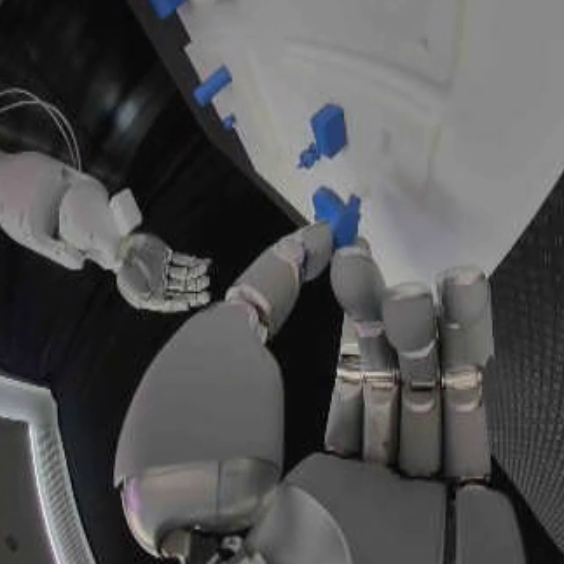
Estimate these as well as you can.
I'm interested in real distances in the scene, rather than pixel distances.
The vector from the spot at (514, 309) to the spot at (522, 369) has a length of 5 centimeters.
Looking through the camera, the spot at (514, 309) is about 9 centimeters away.
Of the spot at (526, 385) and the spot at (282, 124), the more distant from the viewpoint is the spot at (282, 124).
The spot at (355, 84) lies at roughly 11 centimeters from the camera.
